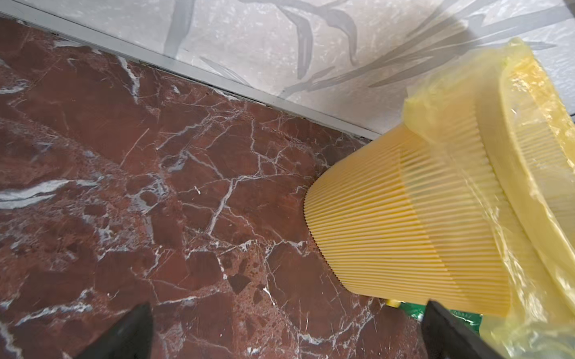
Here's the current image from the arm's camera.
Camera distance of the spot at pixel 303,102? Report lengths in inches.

around 21.0 in

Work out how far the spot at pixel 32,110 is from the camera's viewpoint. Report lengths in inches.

around 11.5 in

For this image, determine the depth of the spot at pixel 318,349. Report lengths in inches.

around 16.0 in

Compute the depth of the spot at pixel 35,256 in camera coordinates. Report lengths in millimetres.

around 267 mm

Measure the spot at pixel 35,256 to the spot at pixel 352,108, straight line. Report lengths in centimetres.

around 52.7 cm

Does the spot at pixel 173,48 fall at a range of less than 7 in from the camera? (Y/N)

N

